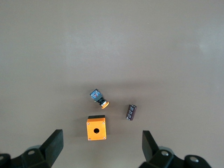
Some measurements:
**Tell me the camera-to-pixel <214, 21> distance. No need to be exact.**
547 mm

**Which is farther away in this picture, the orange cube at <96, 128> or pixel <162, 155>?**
The orange cube at <96, 128>

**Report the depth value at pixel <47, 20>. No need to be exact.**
505 mm

